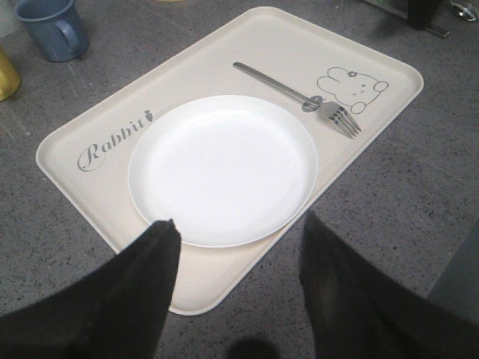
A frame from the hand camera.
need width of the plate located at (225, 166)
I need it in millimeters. That'd be about 183 mm.
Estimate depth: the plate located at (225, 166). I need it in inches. Roughly 14.7 in.
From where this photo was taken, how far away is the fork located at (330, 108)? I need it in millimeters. 408 mm.
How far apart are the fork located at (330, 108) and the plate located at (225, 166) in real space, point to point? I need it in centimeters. Straight line: 13.6 cm.
